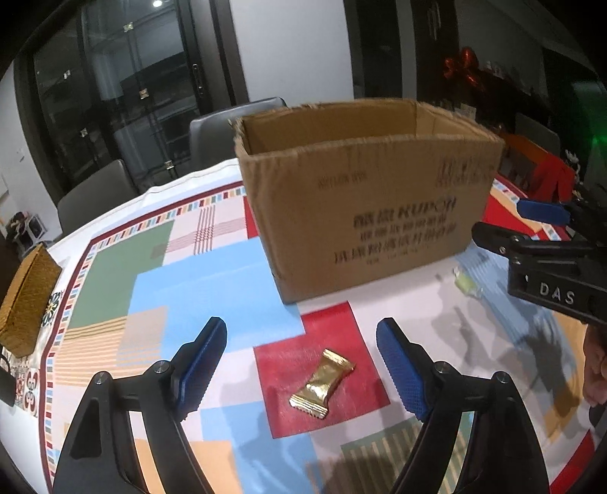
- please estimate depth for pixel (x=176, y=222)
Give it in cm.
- Approx. 37.5 cm.
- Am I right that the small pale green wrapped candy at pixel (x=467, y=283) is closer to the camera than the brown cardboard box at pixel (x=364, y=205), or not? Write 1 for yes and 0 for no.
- 0
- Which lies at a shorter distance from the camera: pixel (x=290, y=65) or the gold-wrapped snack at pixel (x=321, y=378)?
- The gold-wrapped snack at pixel (x=321, y=378).
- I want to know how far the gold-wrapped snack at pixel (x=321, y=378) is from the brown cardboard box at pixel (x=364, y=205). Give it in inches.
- Approx. 5.3 in.
